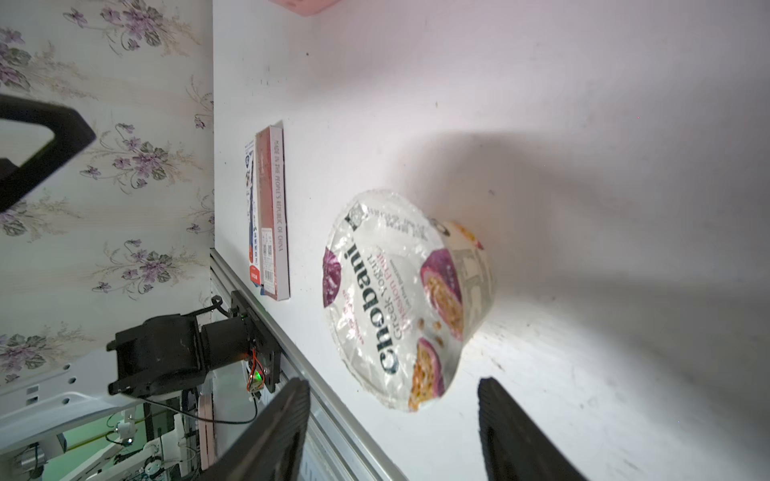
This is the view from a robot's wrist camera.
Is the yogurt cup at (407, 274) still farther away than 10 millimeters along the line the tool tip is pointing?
Yes
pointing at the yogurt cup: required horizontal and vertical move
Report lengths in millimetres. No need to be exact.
Right 7 millimeters and up 32 millimeters
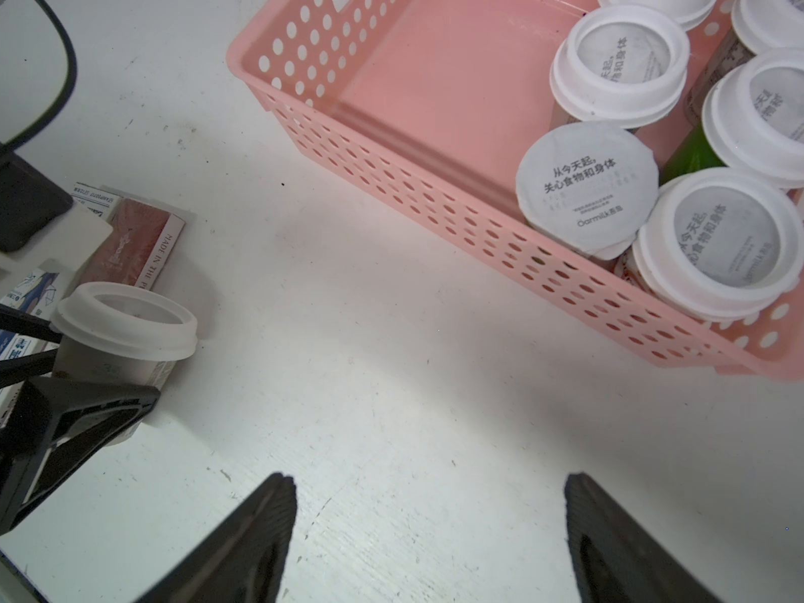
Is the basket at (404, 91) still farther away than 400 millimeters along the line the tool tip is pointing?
No
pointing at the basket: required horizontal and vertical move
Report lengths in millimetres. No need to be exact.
Left 17 millimeters and up 108 millimeters
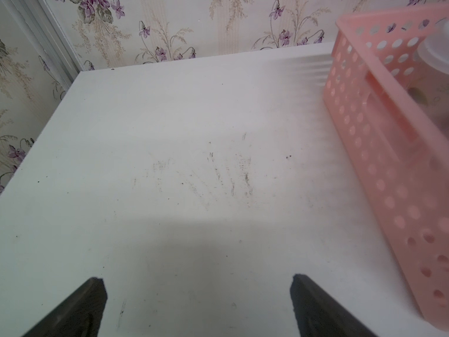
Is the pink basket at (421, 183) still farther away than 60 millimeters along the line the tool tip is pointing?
No
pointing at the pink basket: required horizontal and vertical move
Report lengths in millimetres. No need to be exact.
Right 138 millimeters and up 28 millimeters
